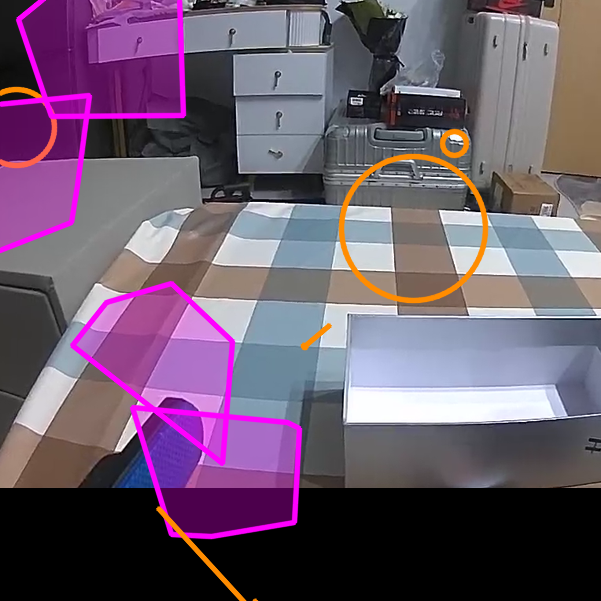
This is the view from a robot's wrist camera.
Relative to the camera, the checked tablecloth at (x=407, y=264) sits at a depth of 49.3 centimeters.
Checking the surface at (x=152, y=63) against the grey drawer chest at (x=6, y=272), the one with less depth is the grey drawer chest at (x=6, y=272).
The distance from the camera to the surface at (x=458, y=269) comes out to 47.7 centimeters.
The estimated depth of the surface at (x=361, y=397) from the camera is 31.7 centimeters.
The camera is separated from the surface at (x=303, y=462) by 27.4 centimeters.
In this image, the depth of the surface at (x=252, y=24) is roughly 158.4 centimeters.
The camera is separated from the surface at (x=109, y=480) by 7.6 centimeters.
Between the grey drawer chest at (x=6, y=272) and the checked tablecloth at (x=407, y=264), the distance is 41.3 centimeters.
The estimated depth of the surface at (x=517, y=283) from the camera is 44.6 centimeters.
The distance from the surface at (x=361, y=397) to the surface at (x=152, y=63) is 215.9 centimeters.
